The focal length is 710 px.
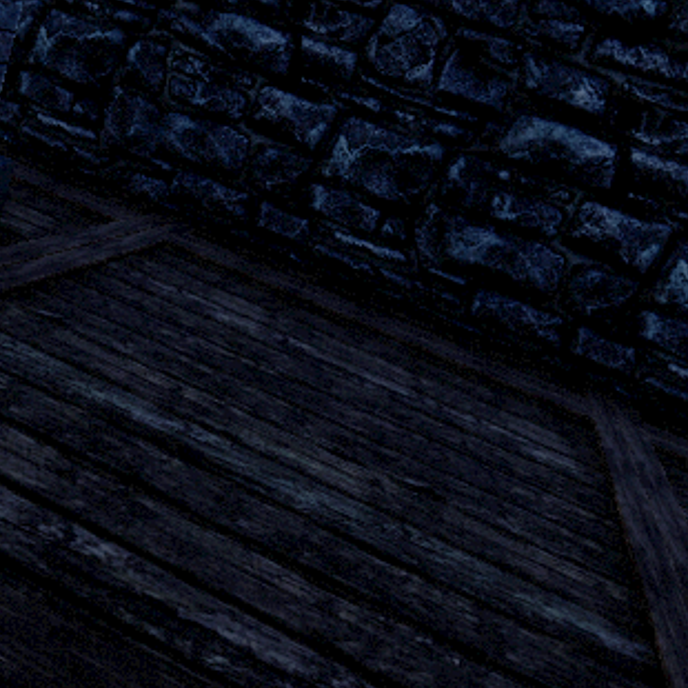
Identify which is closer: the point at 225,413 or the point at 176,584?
the point at 176,584

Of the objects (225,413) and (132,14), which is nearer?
(225,413)

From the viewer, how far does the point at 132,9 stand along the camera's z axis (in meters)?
4.62

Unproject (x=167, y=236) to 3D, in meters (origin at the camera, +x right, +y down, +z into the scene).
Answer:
(-1.11, -0.69, 4.35)

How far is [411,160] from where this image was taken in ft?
14.7

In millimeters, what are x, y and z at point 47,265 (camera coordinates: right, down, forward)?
(-1406, -388, 3307)

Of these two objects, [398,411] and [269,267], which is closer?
[398,411]

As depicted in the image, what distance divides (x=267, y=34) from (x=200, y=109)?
71 centimetres

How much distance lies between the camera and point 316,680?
70.9 inches

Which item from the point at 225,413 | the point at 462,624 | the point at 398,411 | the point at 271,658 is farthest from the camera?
the point at 398,411

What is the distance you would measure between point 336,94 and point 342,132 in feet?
0.85

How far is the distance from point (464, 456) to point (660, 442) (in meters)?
1.50

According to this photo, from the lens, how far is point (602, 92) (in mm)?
4153

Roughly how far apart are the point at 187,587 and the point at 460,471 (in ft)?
4.54

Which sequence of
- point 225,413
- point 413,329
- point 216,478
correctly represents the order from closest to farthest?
1. point 216,478
2. point 225,413
3. point 413,329

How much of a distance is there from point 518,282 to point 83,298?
264 centimetres

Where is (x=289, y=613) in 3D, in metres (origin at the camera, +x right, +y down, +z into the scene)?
(-0.14, 0.66, 1.95)

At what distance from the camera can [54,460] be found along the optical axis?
214 centimetres

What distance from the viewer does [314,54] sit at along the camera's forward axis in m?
4.46

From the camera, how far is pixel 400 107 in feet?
14.6

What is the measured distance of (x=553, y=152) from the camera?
428 centimetres

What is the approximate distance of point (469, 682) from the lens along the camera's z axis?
1.98 meters

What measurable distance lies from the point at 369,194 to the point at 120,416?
8.52ft
